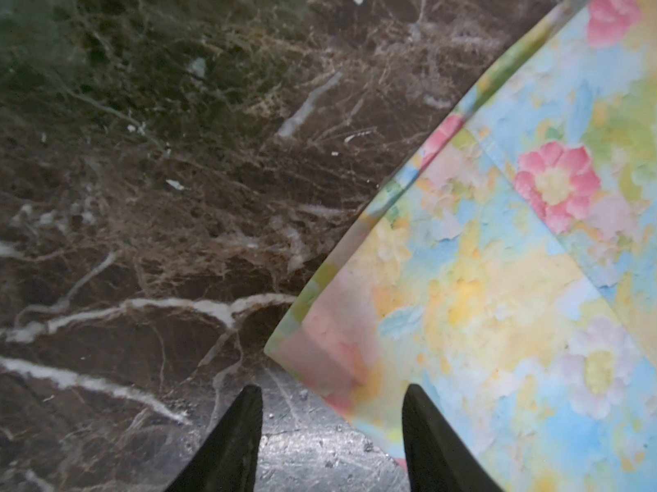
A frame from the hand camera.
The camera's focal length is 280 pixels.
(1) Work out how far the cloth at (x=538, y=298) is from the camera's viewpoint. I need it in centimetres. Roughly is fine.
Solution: About 14 centimetres.
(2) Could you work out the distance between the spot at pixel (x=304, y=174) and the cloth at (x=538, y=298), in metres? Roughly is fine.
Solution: 0.13 metres or so.
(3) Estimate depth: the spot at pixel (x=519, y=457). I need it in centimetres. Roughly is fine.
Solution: The depth is 13 centimetres.
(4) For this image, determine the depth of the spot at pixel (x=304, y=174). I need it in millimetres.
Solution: Maybe 130 millimetres.
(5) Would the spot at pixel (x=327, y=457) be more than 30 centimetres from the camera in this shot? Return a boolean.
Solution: false
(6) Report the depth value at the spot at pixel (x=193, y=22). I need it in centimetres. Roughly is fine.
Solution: Depth: 12 centimetres.
